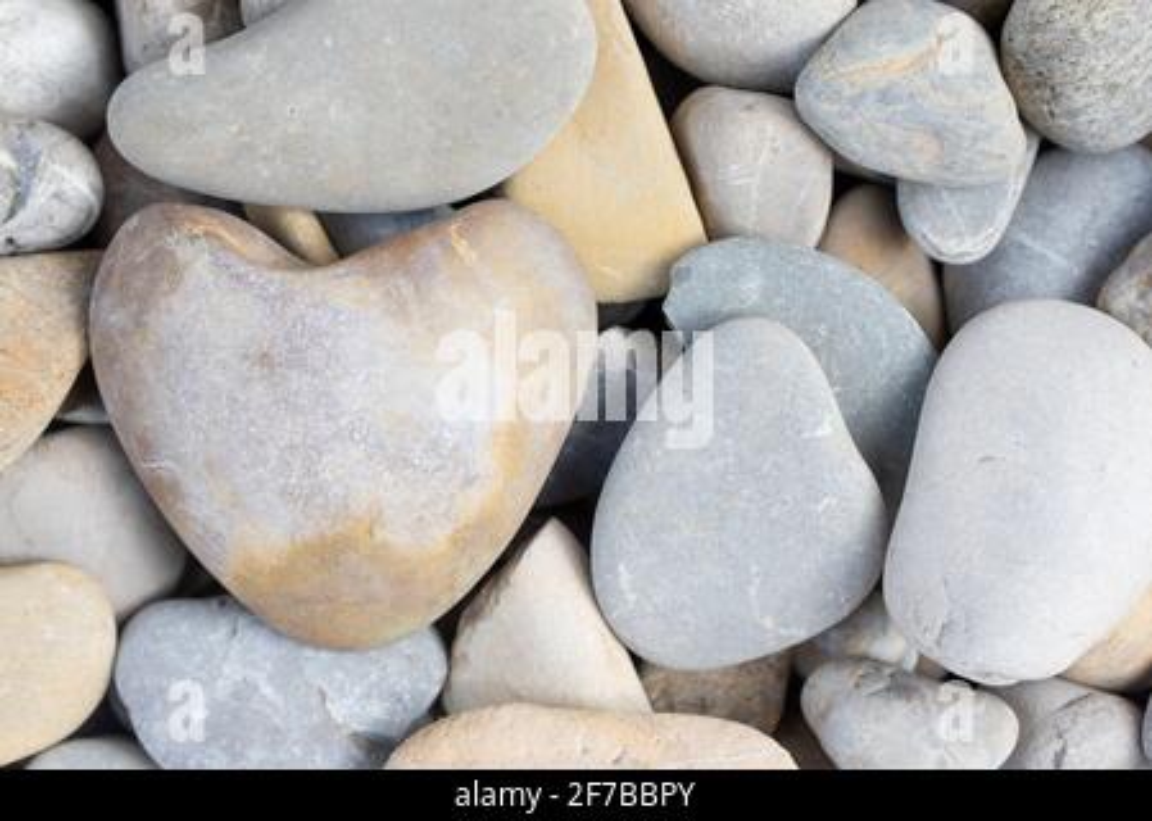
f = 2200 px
<question>Can you estimate how wide the pale grey rounded stone near 737,509 actually is in inches?</question>
<answer>1.8</answer>
<question>longest dimension the flat tan stone near 588,742
Answer in inches.</question>
<answer>2.3</answer>
<question>Next: overall length of the speckled stone near 268,691. Answer in inches.</question>
<answer>2.0</answer>
<question>What would you say the width of the smooth beach pebble near 334,409 is in inches?</question>
<answer>2.8</answer>
<question>what depth is the flat tan stone near 588,742 at
Answer in inches.</question>
<answer>13.3</answer>
